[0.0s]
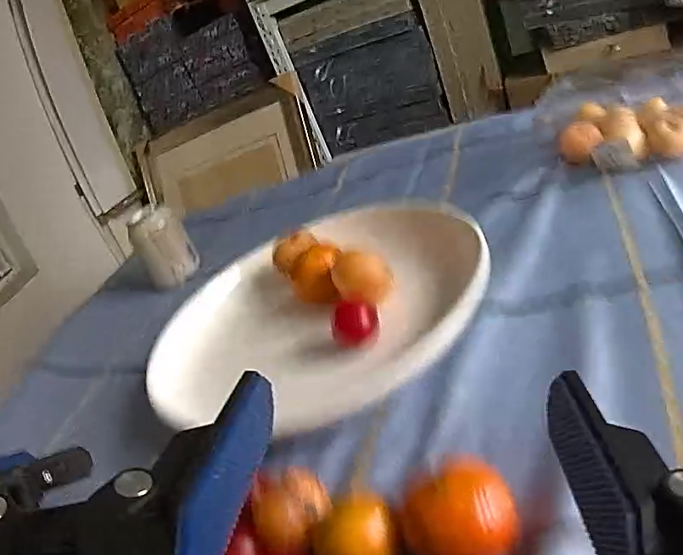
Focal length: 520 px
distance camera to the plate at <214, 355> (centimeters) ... 40
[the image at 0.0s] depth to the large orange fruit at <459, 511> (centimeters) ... 18
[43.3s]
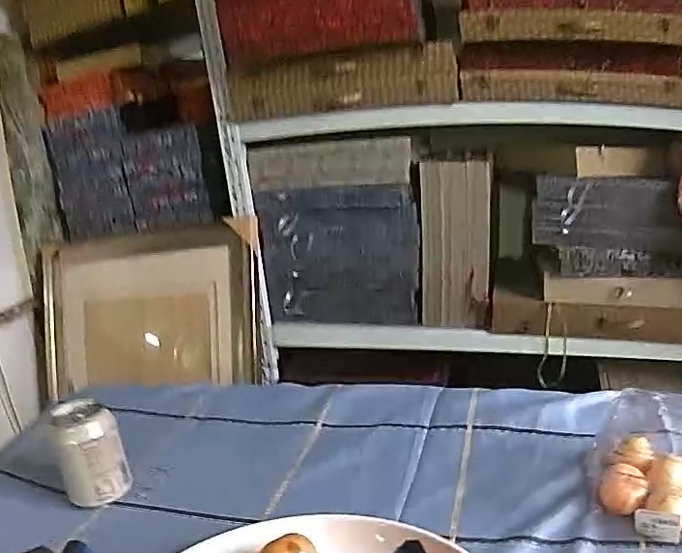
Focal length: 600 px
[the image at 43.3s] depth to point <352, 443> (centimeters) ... 56
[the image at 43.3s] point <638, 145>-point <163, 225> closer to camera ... point <638, 145>
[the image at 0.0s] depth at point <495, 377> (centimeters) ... 27
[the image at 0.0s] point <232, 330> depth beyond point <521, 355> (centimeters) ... 15
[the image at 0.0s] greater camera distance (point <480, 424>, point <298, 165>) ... point <298, 165>
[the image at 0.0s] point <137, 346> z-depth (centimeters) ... 49
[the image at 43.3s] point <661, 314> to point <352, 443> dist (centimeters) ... 98
